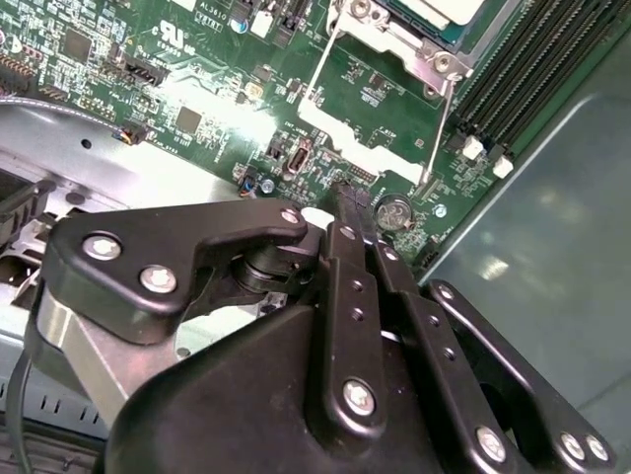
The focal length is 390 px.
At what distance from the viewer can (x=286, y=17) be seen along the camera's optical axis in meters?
0.167

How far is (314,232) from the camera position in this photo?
0.128 m

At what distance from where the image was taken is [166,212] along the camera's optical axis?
0.090 m

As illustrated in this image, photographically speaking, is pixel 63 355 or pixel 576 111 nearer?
pixel 63 355

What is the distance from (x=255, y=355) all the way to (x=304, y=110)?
0.500 feet

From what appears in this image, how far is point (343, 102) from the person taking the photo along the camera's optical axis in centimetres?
19.6

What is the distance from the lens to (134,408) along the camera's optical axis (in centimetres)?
5.4

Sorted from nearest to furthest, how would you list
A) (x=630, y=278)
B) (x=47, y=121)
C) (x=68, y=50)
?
(x=630, y=278)
(x=68, y=50)
(x=47, y=121)

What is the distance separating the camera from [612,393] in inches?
4.90

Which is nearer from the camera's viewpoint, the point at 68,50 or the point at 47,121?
the point at 68,50

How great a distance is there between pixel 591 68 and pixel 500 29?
5.2 cm

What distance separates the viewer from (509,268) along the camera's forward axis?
187 mm

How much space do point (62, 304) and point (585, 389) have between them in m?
0.157

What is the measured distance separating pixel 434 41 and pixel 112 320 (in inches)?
6.91

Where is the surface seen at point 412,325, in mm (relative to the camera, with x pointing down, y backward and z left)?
(22, -93, -24)

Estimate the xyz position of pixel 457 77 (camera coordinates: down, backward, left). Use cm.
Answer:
(-7.5, -18.6, -6.9)

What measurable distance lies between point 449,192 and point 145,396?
0.660ft

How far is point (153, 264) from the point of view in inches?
2.91

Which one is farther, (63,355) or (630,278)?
(630,278)

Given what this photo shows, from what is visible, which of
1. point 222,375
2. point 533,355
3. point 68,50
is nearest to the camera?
point 222,375

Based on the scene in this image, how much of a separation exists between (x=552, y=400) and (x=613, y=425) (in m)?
0.050

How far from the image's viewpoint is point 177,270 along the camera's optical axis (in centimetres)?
7.6

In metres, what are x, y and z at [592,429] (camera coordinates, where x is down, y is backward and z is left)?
(0.045, -0.090, -0.065)
